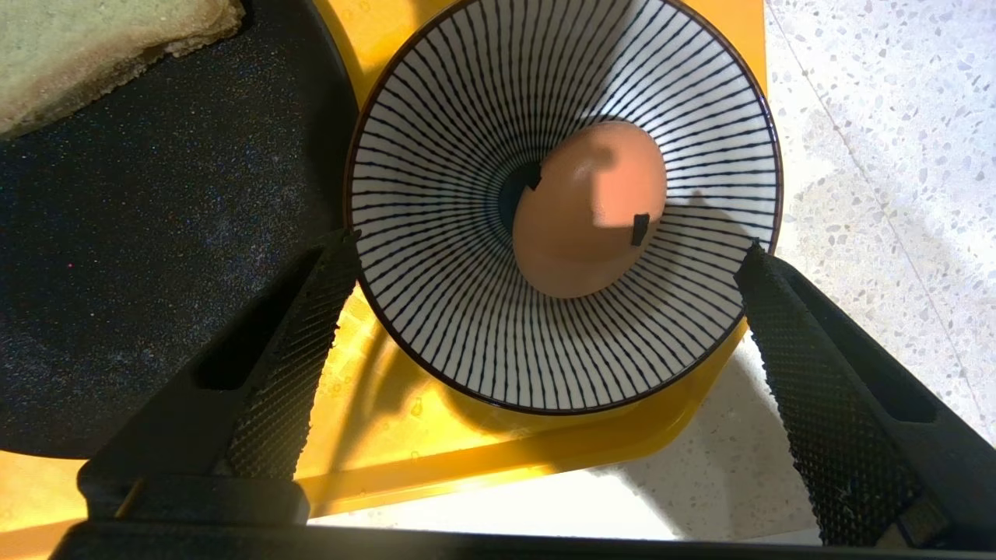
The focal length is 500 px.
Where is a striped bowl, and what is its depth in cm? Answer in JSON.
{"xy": [436, 234], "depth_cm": 15.9}
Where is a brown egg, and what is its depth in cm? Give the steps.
Position in the image: (588, 205)
Endpoints: (537, 290), (644, 130)
Size in the image = √((644 − 537)² + (290 − 130)²) = 192 px
True size ≈ 5.8 cm
Distance = focal length × true size / size in the image = 500 × 5.8 / 192 = 15.1 cm
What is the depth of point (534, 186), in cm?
15.2
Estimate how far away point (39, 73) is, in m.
0.147
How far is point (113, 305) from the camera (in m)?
0.180
